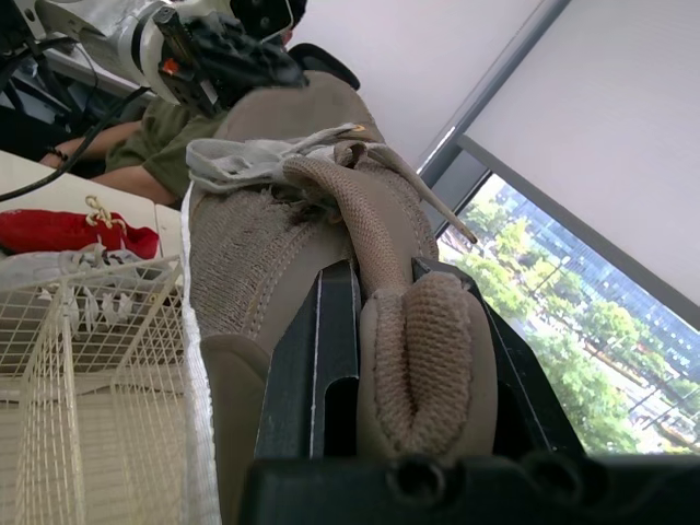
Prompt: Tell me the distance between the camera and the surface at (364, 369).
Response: about 6.3cm

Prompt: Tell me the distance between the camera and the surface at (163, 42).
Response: about 25.6cm

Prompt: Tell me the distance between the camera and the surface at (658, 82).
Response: about 88.8cm

